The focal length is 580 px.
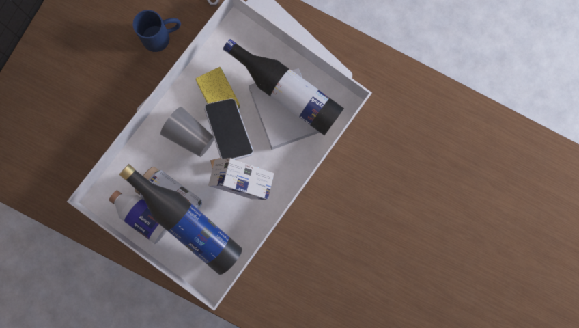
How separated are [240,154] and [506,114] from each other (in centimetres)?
66.2

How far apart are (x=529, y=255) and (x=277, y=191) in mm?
618

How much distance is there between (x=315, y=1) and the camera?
206.4 centimetres

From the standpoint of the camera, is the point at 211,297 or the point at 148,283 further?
the point at 148,283

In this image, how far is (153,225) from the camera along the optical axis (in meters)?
1.274

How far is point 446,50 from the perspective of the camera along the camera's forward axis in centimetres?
206.6

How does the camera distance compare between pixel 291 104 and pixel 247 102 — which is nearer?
pixel 291 104

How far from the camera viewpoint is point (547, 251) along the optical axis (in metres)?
1.377

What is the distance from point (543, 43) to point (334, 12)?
2.513 feet

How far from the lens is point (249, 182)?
121.9cm

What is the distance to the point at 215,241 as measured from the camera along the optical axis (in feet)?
3.991

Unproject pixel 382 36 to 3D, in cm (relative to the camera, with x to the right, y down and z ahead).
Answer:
(33.0, -45.4, 206.0)

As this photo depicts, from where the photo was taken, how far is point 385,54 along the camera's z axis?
1.417m

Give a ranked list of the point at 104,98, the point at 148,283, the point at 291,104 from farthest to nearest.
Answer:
1. the point at 148,283
2. the point at 104,98
3. the point at 291,104

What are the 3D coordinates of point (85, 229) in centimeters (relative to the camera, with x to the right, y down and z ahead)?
(-46.9, 15.0, 133.1)

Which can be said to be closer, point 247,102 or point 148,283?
point 247,102

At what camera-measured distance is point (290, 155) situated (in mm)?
1372

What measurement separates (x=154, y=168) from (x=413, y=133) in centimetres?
61.6

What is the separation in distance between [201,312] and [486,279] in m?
0.959

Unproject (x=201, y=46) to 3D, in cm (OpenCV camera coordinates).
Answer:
(-21.1, -28.2, 139.3)

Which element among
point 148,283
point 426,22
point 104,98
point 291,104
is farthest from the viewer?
point 426,22

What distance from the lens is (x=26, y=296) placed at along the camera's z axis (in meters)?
1.892

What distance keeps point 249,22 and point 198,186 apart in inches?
16.40
